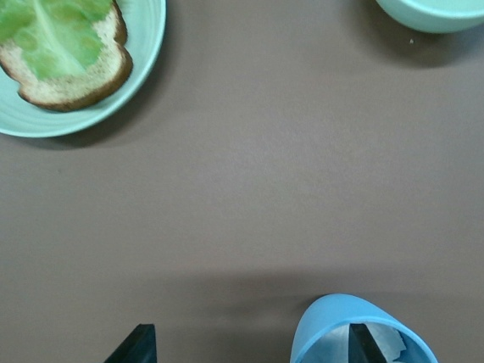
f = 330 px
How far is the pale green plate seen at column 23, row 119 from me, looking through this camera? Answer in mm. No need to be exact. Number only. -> 264
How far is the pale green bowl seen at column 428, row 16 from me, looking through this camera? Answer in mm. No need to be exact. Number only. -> 212
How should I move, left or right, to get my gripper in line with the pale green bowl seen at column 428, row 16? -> right
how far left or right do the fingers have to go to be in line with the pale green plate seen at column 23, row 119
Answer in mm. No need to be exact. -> 193 to the left
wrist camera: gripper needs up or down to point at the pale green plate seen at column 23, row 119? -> up
